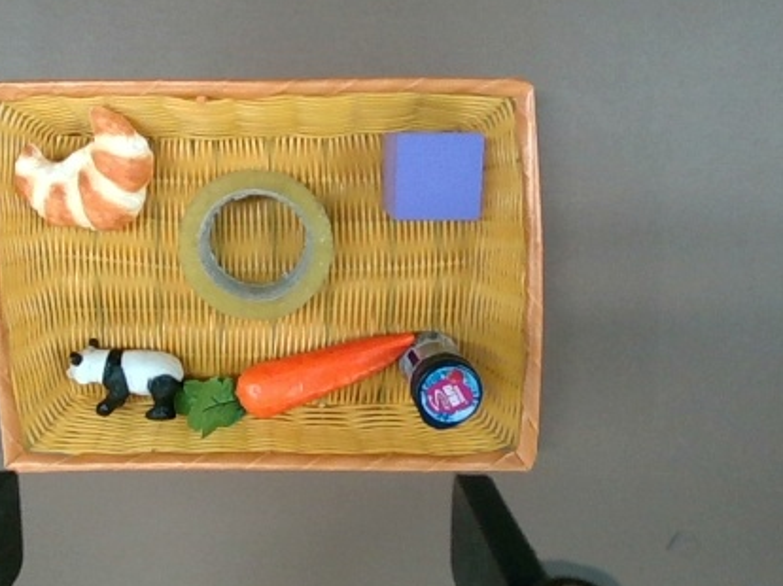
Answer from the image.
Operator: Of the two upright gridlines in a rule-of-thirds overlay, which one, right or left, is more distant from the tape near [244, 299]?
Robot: Right
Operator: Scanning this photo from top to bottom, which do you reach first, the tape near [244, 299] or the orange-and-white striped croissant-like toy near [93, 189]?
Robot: The orange-and-white striped croissant-like toy
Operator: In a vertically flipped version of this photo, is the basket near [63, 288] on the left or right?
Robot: Left
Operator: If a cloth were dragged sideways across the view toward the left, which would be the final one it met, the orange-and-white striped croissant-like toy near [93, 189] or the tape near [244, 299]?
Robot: The orange-and-white striped croissant-like toy
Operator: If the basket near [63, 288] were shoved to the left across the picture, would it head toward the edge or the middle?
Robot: The edge
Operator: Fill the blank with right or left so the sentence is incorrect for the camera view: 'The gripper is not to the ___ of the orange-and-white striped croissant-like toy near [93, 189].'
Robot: Right
